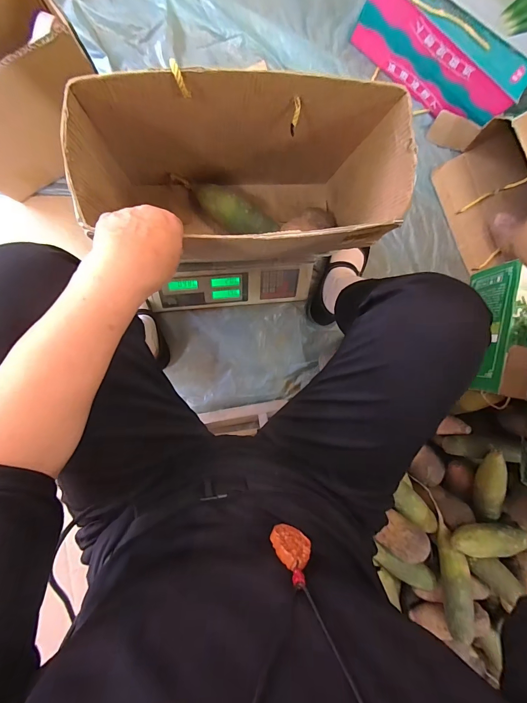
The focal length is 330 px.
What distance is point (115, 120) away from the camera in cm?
37.7

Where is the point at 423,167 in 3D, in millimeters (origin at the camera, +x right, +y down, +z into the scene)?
(363, -418, 753)

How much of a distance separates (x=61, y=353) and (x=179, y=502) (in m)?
0.199

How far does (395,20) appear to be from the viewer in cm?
61.1

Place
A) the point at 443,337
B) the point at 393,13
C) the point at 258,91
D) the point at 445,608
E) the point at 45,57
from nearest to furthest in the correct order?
1. the point at 443,337
2. the point at 258,91
3. the point at 45,57
4. the point at 393,13
5. the point at 445,608

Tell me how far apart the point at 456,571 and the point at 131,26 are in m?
1.287

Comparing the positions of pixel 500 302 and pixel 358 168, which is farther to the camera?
pixel 500 302

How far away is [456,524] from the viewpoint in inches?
28.76

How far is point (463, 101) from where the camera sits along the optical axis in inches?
26.29

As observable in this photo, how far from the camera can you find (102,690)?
164mm

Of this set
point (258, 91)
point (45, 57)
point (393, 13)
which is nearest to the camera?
point (258, 91)

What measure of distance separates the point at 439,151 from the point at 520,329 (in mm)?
442

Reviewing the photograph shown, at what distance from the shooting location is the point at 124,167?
46.8 centimetres

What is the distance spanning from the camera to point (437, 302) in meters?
0.324

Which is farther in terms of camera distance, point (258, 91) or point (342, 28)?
point (342, 28)

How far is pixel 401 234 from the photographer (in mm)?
755

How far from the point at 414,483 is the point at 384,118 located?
0.735 metres

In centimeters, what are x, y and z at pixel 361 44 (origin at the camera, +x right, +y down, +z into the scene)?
(20.6, -64.9, 69.6)

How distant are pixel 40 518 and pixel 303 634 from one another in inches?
7.86

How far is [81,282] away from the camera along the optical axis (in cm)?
25.2

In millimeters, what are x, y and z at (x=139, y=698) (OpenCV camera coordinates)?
(-61, 171, 163)

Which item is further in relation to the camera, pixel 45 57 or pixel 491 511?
pixel 491 511

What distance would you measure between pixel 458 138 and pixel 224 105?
60.5cm
